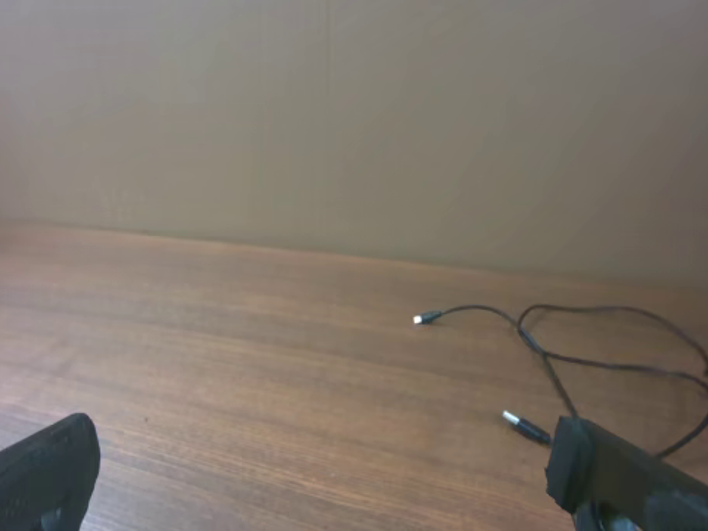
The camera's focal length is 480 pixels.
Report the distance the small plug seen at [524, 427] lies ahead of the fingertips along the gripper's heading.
20.1 cm
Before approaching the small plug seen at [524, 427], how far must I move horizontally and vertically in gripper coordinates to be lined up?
14.2 cm to the right and 18.6 cm down
